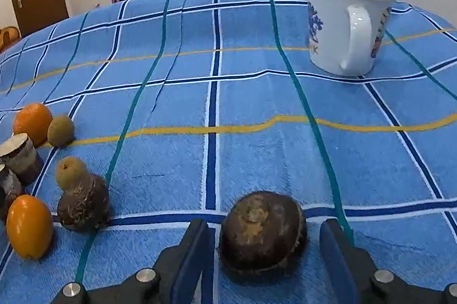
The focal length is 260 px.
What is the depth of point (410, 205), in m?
0.148
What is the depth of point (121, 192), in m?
0.156
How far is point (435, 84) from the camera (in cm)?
22.5
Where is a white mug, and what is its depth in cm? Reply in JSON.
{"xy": [348, 11], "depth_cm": 20.4}
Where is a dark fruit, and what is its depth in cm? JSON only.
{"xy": [263, 237], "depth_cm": 11.0}
